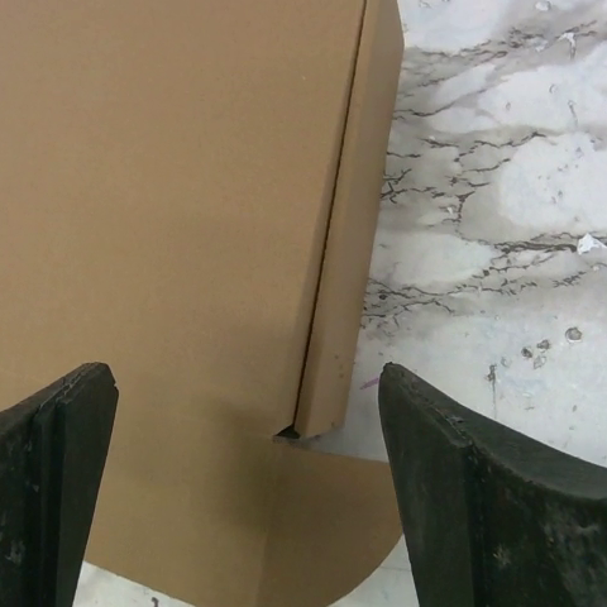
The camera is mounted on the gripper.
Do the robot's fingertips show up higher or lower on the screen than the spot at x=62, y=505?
Higher

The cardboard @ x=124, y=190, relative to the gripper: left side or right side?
Left

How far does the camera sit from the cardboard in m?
0.222 meters

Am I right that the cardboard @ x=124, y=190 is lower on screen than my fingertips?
No

